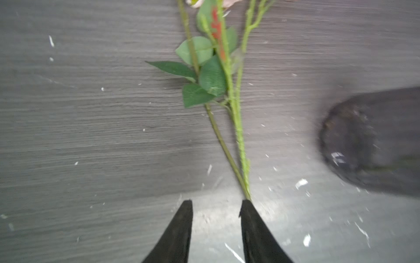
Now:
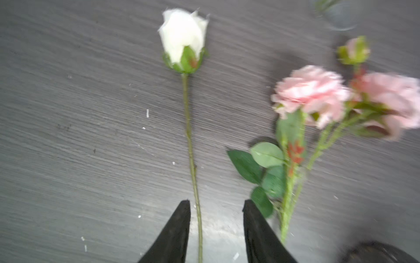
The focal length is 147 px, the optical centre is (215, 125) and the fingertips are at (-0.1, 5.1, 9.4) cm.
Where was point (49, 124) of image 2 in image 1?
out of view
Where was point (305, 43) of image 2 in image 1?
out of view
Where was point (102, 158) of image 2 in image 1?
[4, 109]
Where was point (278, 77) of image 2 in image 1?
out of view
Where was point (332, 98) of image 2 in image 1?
out of view
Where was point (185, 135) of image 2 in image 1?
[108, 54]
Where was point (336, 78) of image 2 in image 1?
out of view
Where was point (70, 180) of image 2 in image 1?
out of view
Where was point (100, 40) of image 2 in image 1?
out of view
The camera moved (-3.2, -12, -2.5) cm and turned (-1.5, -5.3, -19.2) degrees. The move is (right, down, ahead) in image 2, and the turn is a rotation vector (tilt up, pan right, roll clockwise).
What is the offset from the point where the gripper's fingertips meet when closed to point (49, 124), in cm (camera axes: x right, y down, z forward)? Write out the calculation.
In image 1: out of view, so can't triangulate
Estimated depth ≈ 17.9 cm
Right of the camera = (x - centre x) · depth / focal length = (49 - 215) · 17.9 / 147 = -20.2 cm
Down from the camera = (y - centre y) · depth / focal length = (124 - 125) · 17.9 / 147 = -0.1 cm
From the fingertips = (right, down, depth) - fingertips = (-20.2, -0.1, 17.9) - (-0.1, 5.1, 9.4) = (-20.1, -5.2, 8.5) cm
Would the fingertips close on that exact spot? no
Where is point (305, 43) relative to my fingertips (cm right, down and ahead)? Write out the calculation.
In image 1: out of view, so can't triangulate
Estimated depth ≈ 20.8 cm
Right of the camera ≈ 12.8 cm
Down from the camera ≈ -10.8 cm
From the fingertips = (right, down, depth) - fingertips = (12.8, -10.8, 20.8) - (-0.1, 5.1, 9.4) = (12.9, -15.9, 11.4) cm
Would the fingertips close on that exact spot? no
